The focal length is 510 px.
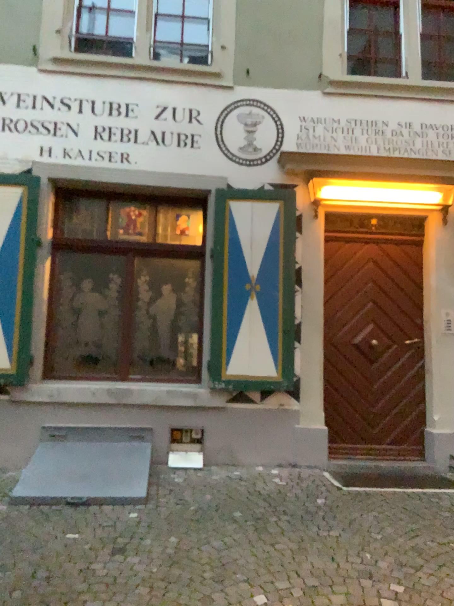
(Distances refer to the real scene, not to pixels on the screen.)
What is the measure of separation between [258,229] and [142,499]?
101 inches

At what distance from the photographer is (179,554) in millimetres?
2883

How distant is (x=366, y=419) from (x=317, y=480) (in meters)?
1.07

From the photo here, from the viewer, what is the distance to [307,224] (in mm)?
4957

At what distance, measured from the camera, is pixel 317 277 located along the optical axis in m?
4.95

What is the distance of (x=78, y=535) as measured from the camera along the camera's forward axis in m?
3.12

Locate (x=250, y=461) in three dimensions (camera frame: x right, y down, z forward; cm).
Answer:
(22, 150, 459)

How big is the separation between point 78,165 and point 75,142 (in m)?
0.30

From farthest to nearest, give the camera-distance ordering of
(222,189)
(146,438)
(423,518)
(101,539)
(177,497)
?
(222,189) > (146,438) > (177,497) > (423,518) > (101,539)

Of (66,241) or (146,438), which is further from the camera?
(66,241)

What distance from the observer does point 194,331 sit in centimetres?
497

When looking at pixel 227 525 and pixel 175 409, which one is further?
pixel 175 409

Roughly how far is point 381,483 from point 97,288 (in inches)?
122

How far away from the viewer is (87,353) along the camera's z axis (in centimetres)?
485

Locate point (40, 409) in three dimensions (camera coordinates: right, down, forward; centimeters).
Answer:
(-166, 101, 453)

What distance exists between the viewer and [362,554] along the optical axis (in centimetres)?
289

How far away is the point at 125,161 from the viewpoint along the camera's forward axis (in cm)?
486

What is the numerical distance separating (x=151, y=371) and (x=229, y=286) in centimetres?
112

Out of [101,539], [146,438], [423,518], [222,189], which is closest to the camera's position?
[101,539]

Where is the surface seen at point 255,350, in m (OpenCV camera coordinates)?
(0.27, 0.50, 4.69)

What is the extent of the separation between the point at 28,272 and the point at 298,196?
2.66m

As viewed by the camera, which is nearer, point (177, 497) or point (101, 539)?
point (101, 539)

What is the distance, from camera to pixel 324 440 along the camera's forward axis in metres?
4.71
